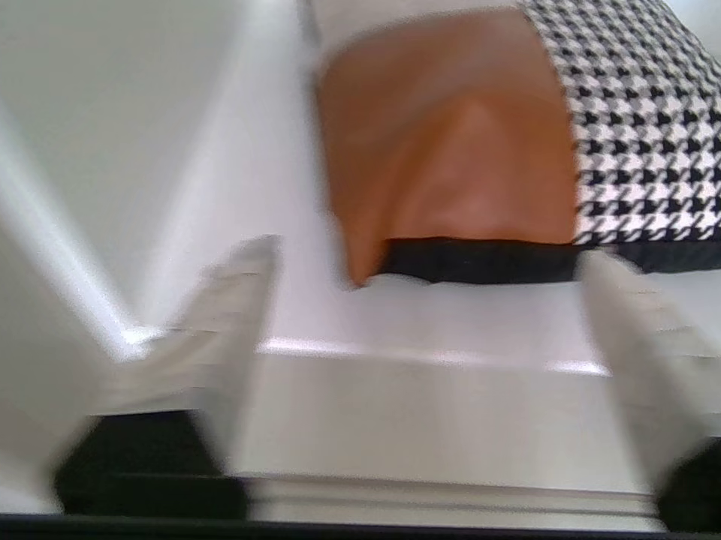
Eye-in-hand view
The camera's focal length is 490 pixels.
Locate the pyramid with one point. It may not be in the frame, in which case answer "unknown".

unknown

What's the depth of the point at (254, 173) in this frame? Answer in m. No need to be exact. Number only.

0.42

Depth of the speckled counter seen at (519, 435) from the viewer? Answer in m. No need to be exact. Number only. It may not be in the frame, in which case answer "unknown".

unknown

Is a cushion in the frame?

Yep

Between the point at (344, 157) and the point at (429, 331), what's the distance? Answer in m. No need to be exact. Number only.

0.14

